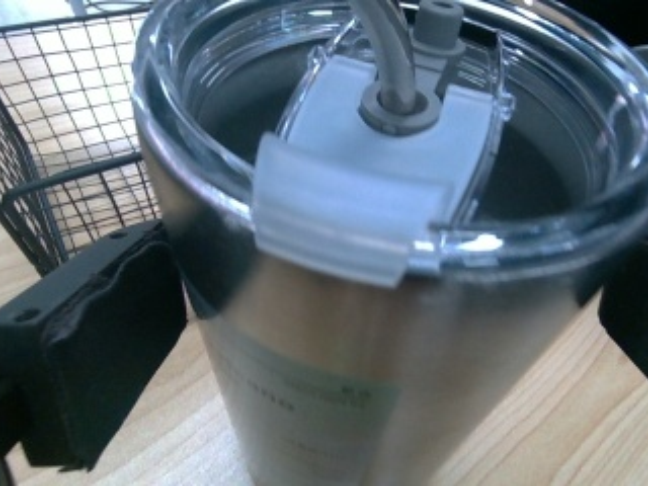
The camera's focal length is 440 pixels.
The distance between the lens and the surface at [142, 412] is 195 millimeters.
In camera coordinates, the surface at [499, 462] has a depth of 182 millimeters.
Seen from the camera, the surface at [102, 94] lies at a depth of 354 millimeters.
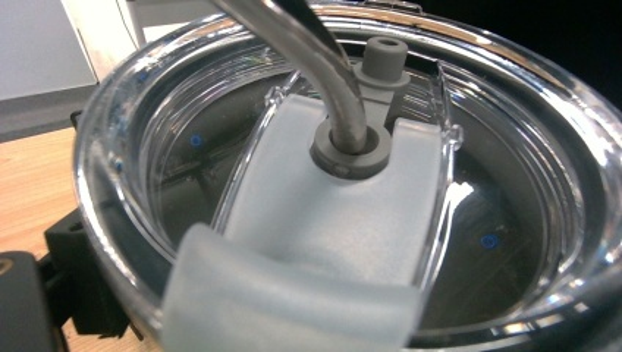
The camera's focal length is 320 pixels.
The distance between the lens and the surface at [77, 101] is 1558 millimeters.
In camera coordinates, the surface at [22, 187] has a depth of 343 millimeters.
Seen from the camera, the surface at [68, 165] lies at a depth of 373 millimeters.
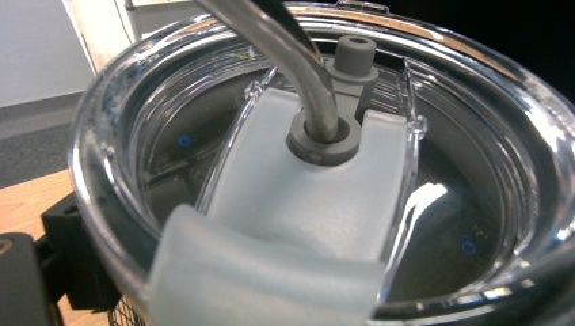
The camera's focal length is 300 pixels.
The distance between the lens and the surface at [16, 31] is 1252 millimeters.
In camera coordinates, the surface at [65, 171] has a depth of 393 millimeters.
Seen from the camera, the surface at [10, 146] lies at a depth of 1295 millimeters.
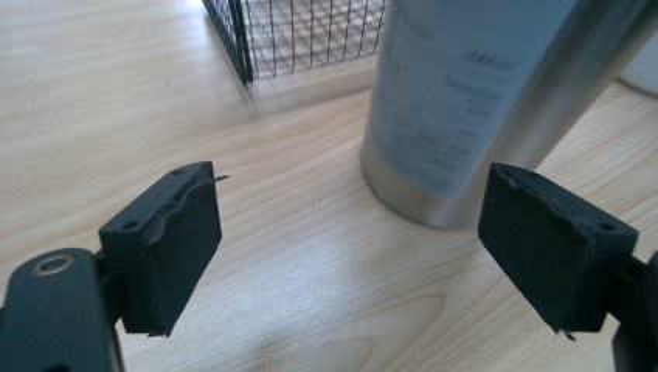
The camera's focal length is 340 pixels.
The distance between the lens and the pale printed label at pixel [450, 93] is 113 millimeters.
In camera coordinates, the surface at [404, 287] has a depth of 156 millimeters.
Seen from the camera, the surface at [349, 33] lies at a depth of 281 millimeters.
